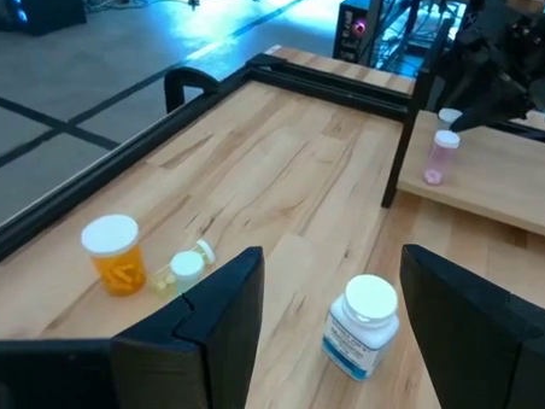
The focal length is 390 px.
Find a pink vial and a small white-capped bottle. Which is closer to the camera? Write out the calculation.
Pink vial: at (446, 139), depth ~ 42.4 cm
Small white-capped bottle: at (361, 322), depth ~ 28.0 cm
Depths: 28.0 < 42.4
Closer: small white-capped bottle
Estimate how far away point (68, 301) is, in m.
0.353
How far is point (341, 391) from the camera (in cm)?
31.5
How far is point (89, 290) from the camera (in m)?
0.364
